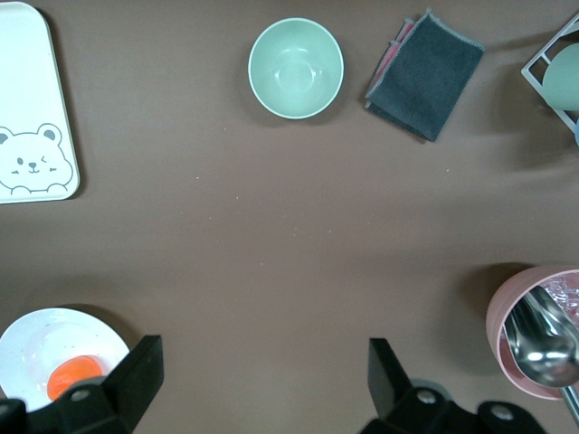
How far is point [218, 287] from me, looking through this camera? Measure in mm. Tell me briefly.
Close to 564 millimeters.
So is the metal spoon at [544, 348] further from the camera than 780 millimeters, would you say?
No.
Does the camera see point [351, 89] from a shorter distance than point [362, 408]?
Yes.
depth from camera for point [4, 175]
Measure in mm. Answer in a sentence.
Point [4, 175] sits about 523 millimeters away.
